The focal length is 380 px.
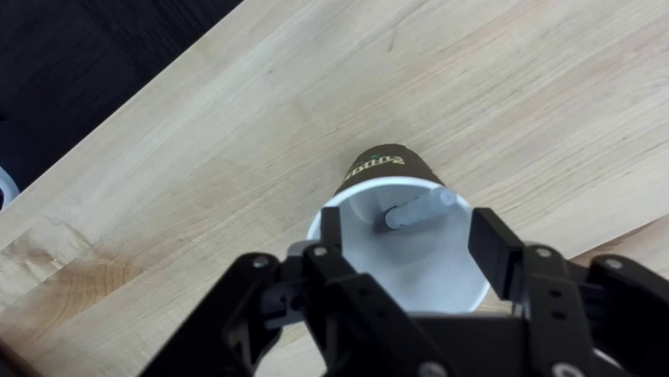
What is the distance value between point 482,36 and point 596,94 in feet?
0.269

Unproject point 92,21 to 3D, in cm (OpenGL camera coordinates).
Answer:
(-70.2, 48.1, -110.0)

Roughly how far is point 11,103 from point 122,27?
18.33 inches

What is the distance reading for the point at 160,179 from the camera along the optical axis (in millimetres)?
296

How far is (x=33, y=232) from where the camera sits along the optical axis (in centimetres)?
32.6

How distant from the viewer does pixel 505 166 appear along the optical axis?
26.7 centimetres

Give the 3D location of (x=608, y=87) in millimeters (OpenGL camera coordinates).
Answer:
(171, 65, -242)

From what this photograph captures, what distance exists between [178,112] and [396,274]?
0.624 ft

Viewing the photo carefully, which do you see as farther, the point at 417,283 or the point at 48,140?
the point at 48,140

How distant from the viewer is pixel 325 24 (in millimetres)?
244

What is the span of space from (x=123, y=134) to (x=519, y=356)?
29.4cm

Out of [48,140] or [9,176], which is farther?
[48,140]

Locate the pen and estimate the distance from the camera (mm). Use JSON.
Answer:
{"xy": [420, 210], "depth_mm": 254}

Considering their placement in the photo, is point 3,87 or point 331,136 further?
point 3,87

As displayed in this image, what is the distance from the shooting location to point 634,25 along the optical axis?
22.8 cm

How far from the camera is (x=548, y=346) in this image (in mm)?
75

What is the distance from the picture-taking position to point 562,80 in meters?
0.243

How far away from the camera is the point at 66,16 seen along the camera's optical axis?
43.31 inches
